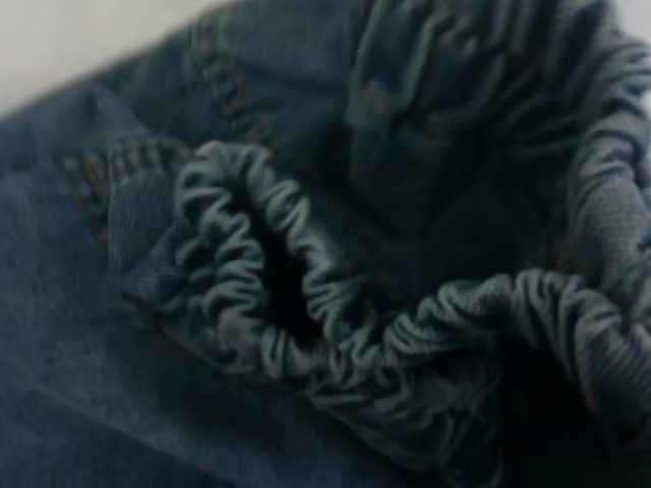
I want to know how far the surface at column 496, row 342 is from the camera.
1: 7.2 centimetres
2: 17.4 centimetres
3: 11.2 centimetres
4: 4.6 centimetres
3

